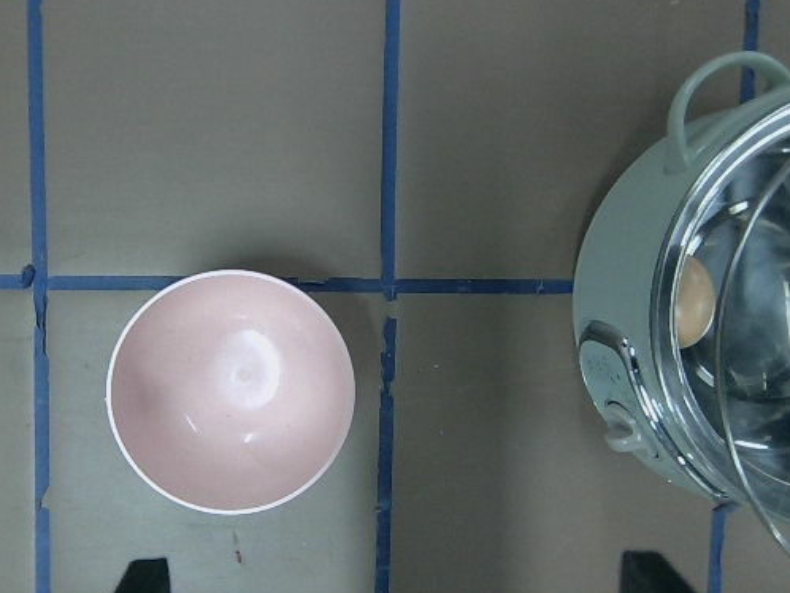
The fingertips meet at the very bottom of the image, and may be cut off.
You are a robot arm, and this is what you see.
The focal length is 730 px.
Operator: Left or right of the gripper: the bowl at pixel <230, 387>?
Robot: left
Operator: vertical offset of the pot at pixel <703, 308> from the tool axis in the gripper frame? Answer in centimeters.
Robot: up 3.0
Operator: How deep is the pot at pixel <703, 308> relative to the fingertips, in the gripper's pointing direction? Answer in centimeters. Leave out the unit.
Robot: 28.1
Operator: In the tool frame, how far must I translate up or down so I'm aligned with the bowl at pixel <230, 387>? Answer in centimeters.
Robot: down 3.1
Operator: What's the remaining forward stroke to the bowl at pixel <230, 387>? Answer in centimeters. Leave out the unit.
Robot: 34.0
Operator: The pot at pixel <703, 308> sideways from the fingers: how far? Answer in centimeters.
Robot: right 20.9
